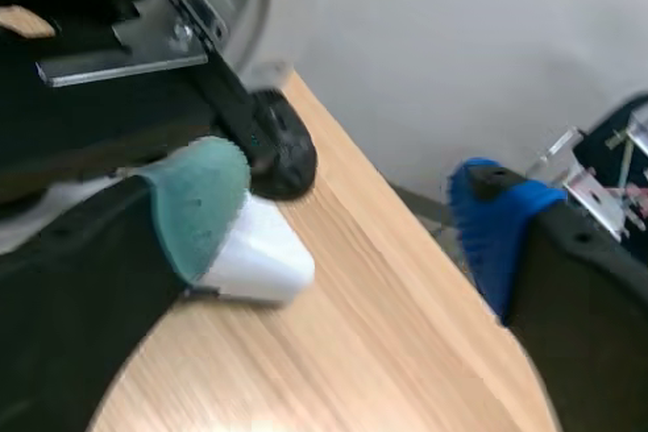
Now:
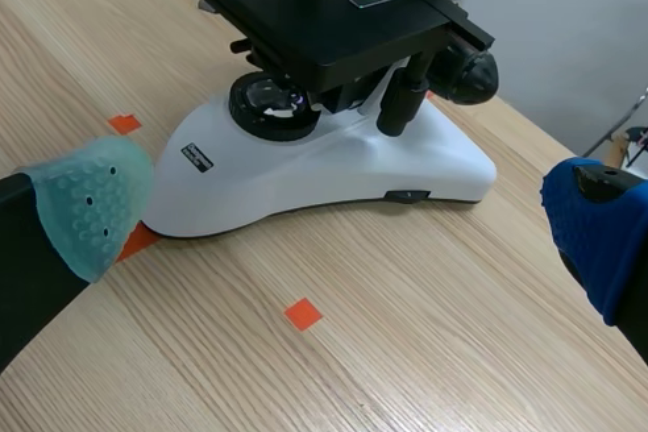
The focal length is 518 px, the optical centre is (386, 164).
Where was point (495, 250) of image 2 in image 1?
[292, 370]
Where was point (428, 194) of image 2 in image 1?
[218, 291]
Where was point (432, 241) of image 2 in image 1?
[207, 354]
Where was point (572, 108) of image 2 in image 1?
[478, 151]
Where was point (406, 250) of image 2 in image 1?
[164, 367]
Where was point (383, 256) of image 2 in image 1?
[127, 374]
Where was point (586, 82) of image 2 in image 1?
[496, 128]
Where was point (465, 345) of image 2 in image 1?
out of view
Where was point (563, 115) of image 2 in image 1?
[468, 156]
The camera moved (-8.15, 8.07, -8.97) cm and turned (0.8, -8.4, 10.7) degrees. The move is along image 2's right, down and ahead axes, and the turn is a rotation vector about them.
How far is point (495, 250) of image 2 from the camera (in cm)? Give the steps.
In image 1: (292, 370)
Lens distortion: small
Corrected for the turn = (292, 370) rotated by (-0.8, 8.4, -10.7) degrees = (408, 383)
Parallax in y = 383 - 250 = 133 px
Pixels from centre = 383 - 164 = 219 px
Depth = (focal length * move down - pixels from centre * move ahead) / parallax = (518 * 8.07 - 219 * (-8.97)) / 133 = (4180.26 - (-1964.43)) / 133 = 6144.69 / 133 = 46.2 cm
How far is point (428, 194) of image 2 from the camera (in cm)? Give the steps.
In image 1: (218, 291)
Lens distortion: small
Corrected for the turn = (218, 291) rotated by (-0.8, 8.4, -10.7) degrees = (324, 316)
Parallax in y = 316 - 194 = 122 px
Pixels from centre = 316 - 164 = 152 px
Depth = (focal length * move down - pixels from centre * move ahead) / parallax = (518 * 8.07 - 152 * (-8.97)) / 122 = (4180.26 - (-1363.44)) / 122 = 5543.7 / 122 = 45.4 cm
